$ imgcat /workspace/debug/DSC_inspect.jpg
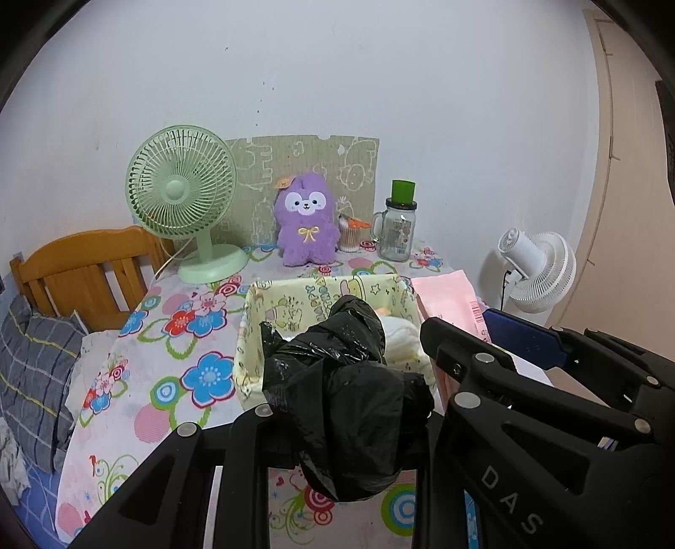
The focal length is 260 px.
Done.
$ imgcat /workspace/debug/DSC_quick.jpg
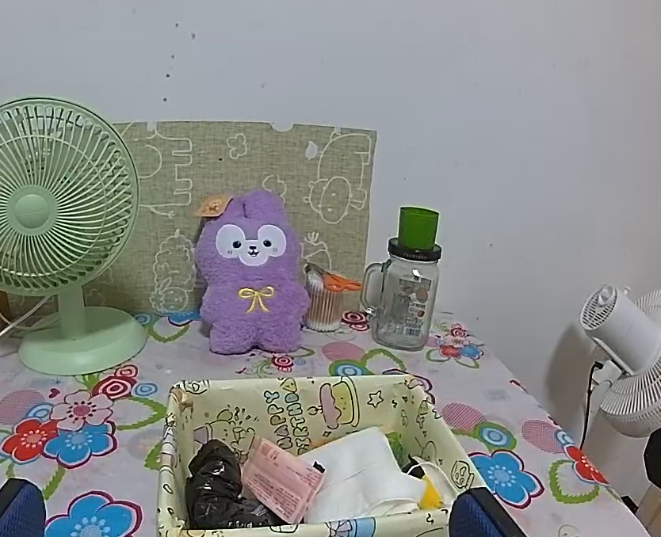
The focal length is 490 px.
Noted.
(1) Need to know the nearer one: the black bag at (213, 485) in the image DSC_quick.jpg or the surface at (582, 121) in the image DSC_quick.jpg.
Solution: The black bag at (213, 485) in the image DSC_quick.jpg
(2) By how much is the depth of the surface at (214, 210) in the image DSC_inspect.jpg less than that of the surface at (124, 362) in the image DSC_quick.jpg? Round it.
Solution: 5 inches
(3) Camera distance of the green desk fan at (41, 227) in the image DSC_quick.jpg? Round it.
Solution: About 16 inches
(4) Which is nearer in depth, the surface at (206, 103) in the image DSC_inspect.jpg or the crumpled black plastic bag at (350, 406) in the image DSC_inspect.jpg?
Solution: The crumpled black plastic bag at (350, 406) in the image DSC_inspect.jpg
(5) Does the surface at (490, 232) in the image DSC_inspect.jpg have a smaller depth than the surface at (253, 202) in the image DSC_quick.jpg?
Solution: No
